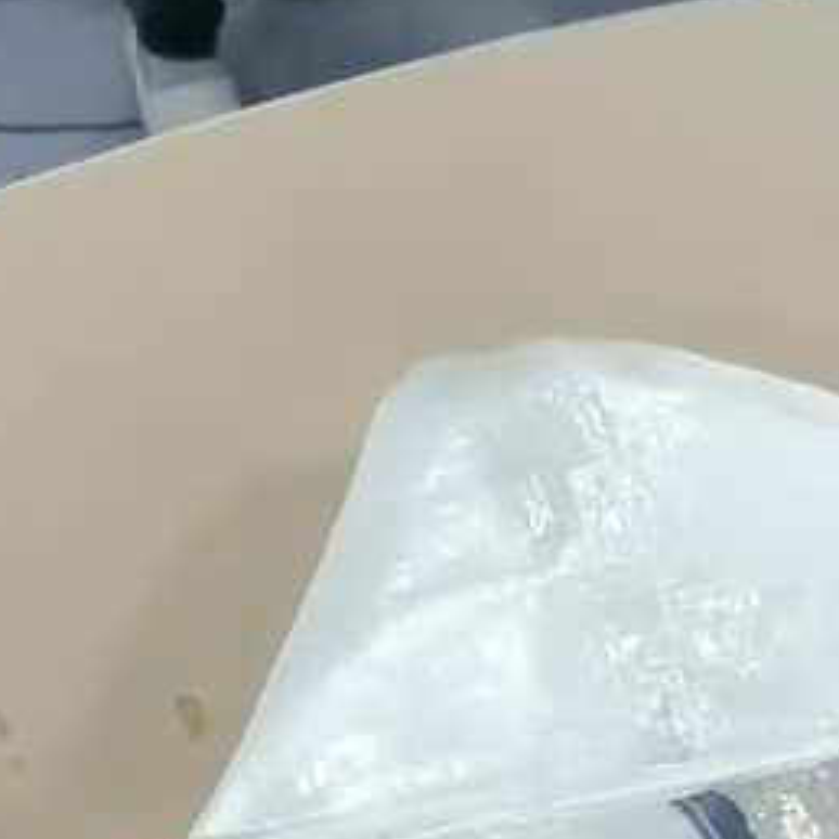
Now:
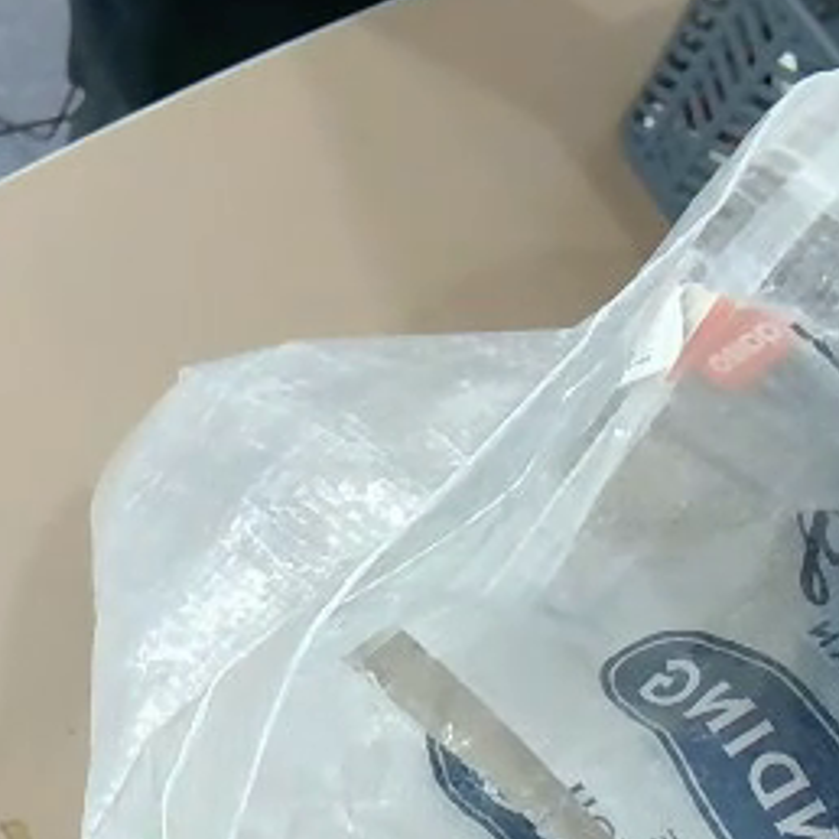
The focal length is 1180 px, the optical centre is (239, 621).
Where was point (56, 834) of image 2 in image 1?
[228, 727]
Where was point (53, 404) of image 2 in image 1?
[280, 319]
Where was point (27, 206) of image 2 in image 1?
[275, 137]
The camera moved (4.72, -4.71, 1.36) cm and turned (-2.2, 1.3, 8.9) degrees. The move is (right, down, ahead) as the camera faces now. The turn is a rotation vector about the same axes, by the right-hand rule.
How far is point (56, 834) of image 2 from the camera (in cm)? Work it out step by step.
Match in image 1: (228, 727)
Lens distortion: small
With the camera's turn undone = (228, 727) rotated by (2.2, -1.3, -8.9) degrees = (214, 684)
Shift in x = 214 - 56 = 158 px
Pixels from centre = 214 - 239 = -25 px
Depth = (focal length * move right - pixels from centre * move ahead) / shift = (1180 * 4.72 - (-25) * 1.36) / 158 = (5569.6 - (-34)) / 158 = 5603.6 / 158 = 35.5 cm
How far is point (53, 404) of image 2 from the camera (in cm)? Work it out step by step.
Match in image 1: (280, 319)
Lens distortion: small
With the camera's turn undone = (280, 319) rotated by (2.2, -1.3, -8.9) degrees = (202, 270)
Shift in x = 202 - 53 = 149 px
Pixels from centre = 202 - 239 = -37 px
Depth = (focal length * move right - pixels from centre * move ahead) / shift = (1180 * 4.72 - (-37) * 1.36) / 149 = (5569.6 - (-50.32)) / 149 = 5619.92 / 149 = 37.7 cm
